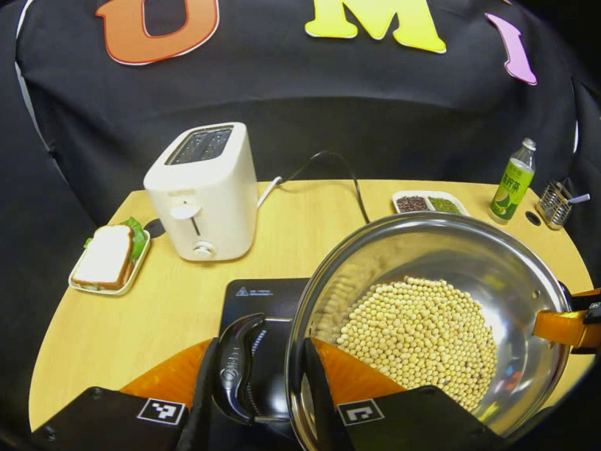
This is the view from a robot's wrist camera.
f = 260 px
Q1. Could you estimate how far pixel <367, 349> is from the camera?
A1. About 166mm

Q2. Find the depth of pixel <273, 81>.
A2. About 434mm

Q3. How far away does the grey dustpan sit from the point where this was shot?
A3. Grey dustpan not visible

